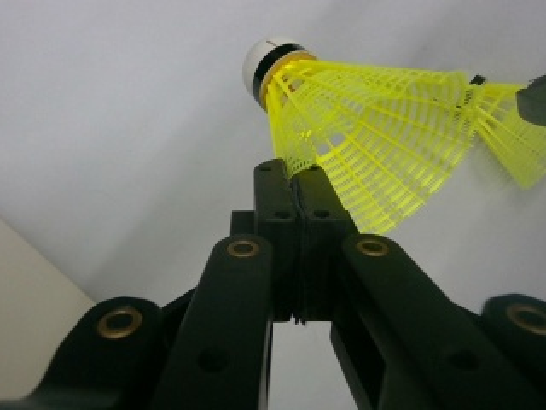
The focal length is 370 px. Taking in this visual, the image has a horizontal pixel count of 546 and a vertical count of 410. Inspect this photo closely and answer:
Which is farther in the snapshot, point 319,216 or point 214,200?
point 214,200

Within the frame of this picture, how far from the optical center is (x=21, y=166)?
22.4cm

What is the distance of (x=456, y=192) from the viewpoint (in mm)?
243

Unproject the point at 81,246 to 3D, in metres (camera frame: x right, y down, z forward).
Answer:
(-0.115, 0.025, 0.218)

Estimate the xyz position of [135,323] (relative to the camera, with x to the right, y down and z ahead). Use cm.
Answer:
(-2.3, 2.0, 6.0)

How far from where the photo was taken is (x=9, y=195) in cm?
22.0

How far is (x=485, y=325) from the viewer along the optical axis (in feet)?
0.205

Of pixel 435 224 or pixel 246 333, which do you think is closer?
pixel 246 333

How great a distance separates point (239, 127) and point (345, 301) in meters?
0.178

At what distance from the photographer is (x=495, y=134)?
0.234m

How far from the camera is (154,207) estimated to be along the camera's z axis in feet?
0.740

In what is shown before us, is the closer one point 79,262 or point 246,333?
point 246,333

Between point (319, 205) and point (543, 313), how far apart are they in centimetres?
4.7

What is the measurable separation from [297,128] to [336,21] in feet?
0.595

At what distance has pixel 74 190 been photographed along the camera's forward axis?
0.224m

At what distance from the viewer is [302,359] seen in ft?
0.711

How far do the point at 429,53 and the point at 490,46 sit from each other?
45mm
